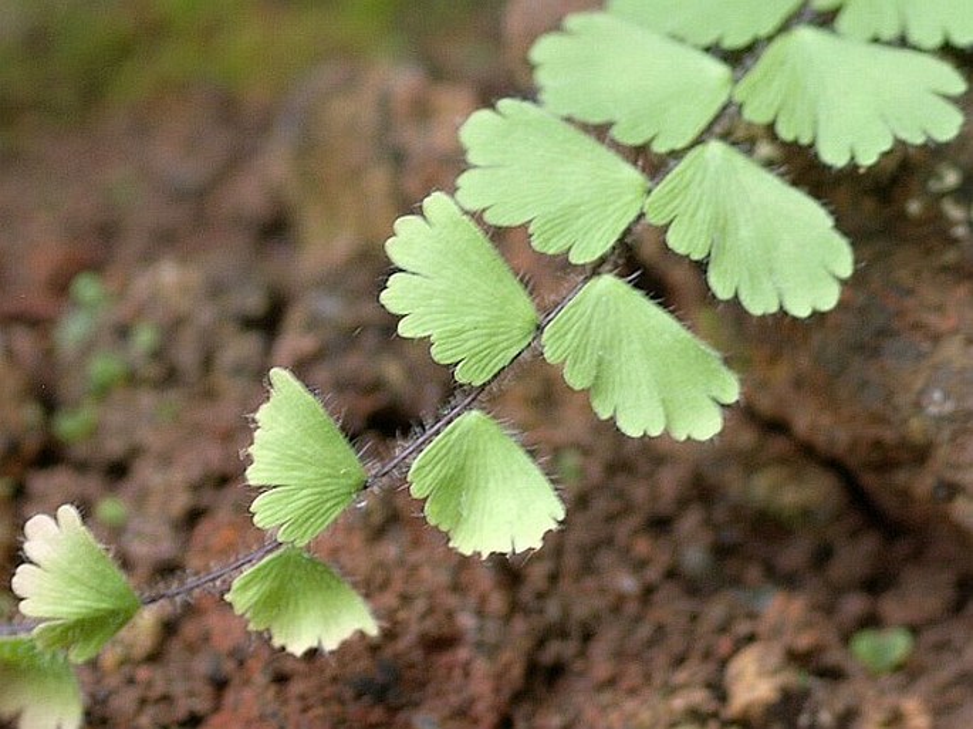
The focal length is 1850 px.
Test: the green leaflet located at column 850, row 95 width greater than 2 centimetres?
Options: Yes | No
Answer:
No
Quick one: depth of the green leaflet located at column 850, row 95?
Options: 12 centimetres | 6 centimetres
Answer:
12 centimetres
